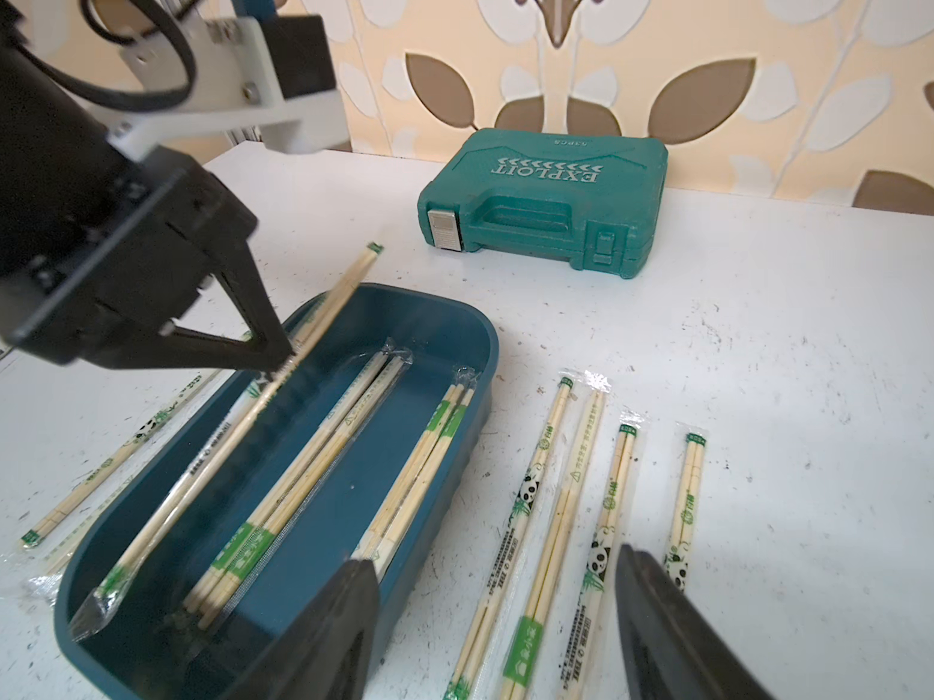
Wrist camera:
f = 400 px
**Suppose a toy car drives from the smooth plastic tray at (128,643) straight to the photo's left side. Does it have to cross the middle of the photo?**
No

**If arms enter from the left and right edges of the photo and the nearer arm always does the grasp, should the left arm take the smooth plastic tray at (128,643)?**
Yes

